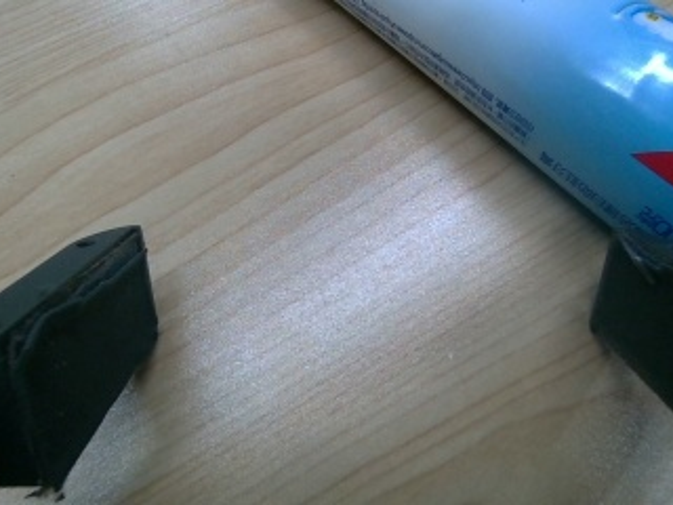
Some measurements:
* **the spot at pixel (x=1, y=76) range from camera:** 0.125 m
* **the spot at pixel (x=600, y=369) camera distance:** 0.097 m
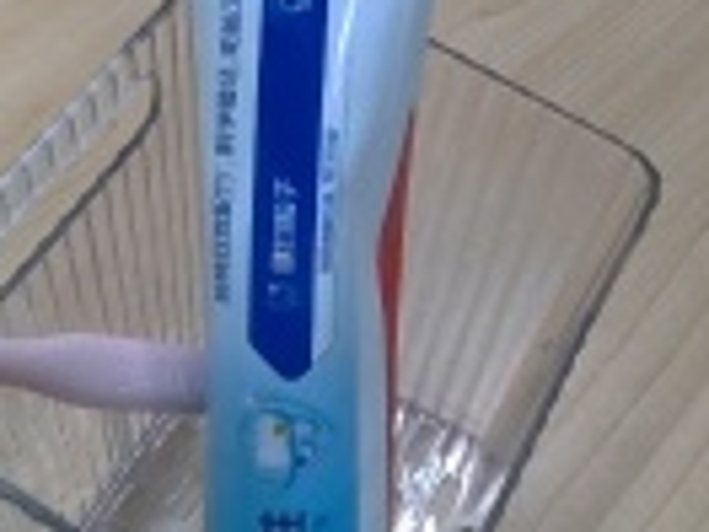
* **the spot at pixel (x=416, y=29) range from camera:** 0.187 m
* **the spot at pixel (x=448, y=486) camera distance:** 0.283 m
